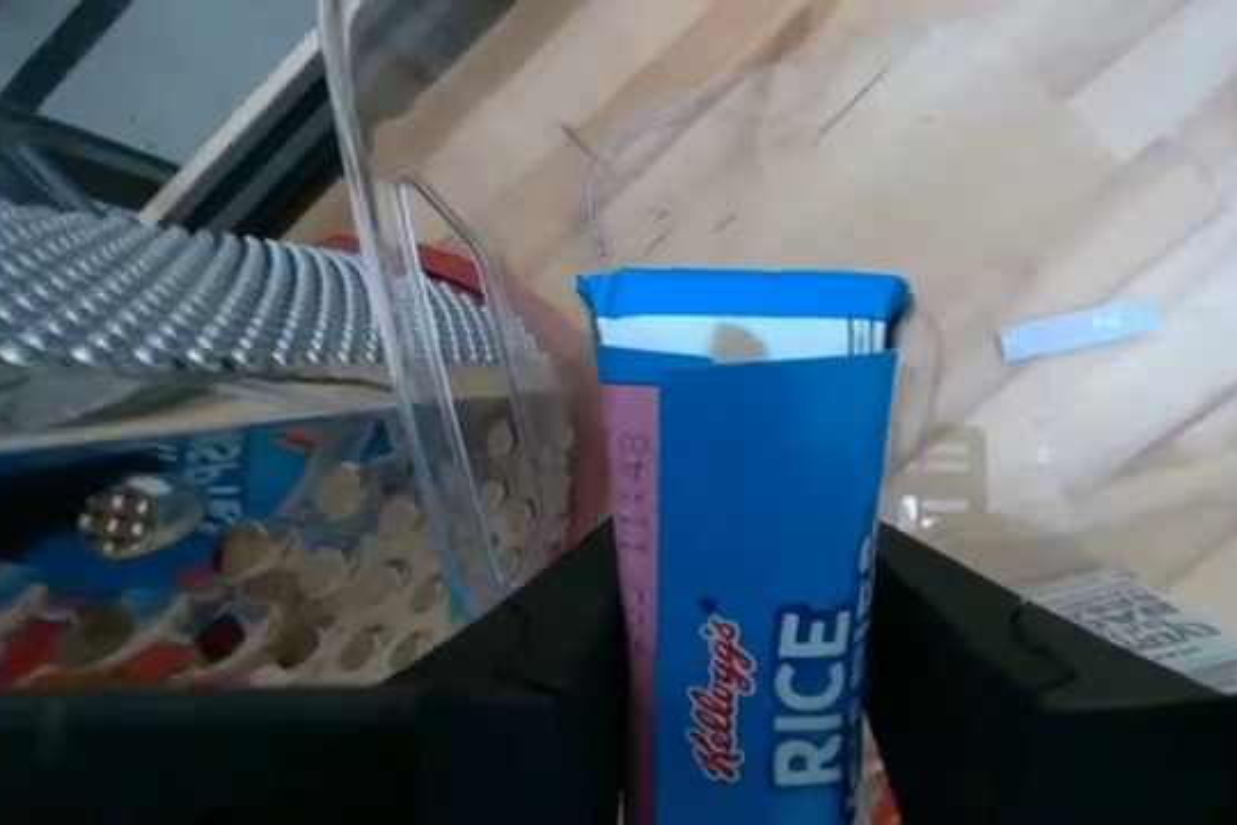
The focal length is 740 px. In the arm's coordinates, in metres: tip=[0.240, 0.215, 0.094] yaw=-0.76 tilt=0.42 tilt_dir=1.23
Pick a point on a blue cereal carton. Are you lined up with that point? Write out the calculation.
Blue cereal carton: pixel (745, 528)
Spot straight below the gripper: (745, 548)
Gap right in the image ≈ 0.004 m
Gap up in the image ≈ 0.008 m
Image right, in the arm's axes = (cos(yaw), sin(yaw)) = (cos(-0.76), sin(-0.76)) = (0.725, -0.689)
Image up, in the arm's axes = (-sin(yaw), cos(yaw)) = (0.689, 0.725)
Move = gap right × image right + gap up × image up = 0.004 × (0.725, -0.689) + 0.008 × (0.689, 0.725) = (0.008, 0.003) m
New position = tip + move = (0.240, 0.215) + (0.008, 0.003) = (0.248, 0.218) m
Length of the move = √(0.008² + 0.003²) = 0.009 m
Lined up (within 0.02 m)? 0.009 < 0.02, so yes
